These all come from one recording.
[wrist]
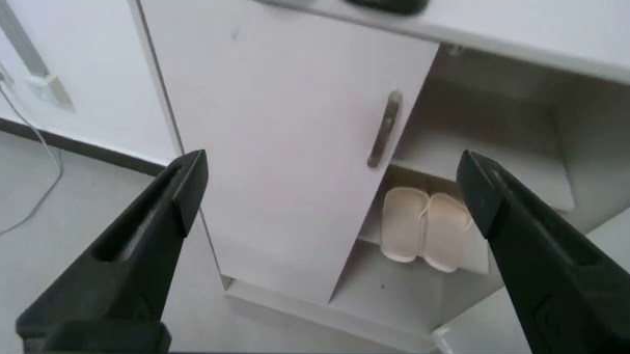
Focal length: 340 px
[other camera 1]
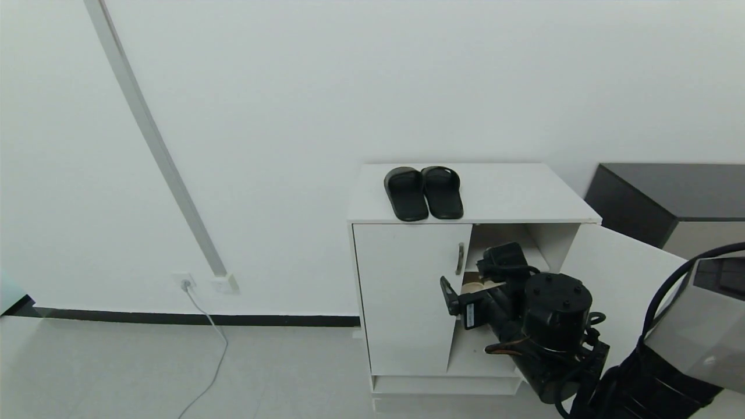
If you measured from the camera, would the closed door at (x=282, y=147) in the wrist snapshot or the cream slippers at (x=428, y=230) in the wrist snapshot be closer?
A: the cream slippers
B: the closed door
B

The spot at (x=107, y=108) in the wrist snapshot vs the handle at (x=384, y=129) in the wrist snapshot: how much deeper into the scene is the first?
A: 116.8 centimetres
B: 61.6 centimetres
B

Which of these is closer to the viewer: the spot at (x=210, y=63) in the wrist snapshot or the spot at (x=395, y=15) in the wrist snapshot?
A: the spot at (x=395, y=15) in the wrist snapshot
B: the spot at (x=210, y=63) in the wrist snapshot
A

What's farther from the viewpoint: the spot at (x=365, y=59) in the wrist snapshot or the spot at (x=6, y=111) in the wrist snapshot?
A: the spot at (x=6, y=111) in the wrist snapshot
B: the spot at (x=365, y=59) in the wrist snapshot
A

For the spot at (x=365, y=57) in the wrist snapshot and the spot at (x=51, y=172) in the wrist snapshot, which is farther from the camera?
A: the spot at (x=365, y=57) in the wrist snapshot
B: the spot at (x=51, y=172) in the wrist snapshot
B

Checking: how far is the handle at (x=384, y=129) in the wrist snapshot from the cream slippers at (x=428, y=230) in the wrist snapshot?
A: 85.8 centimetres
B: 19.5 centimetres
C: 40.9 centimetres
C

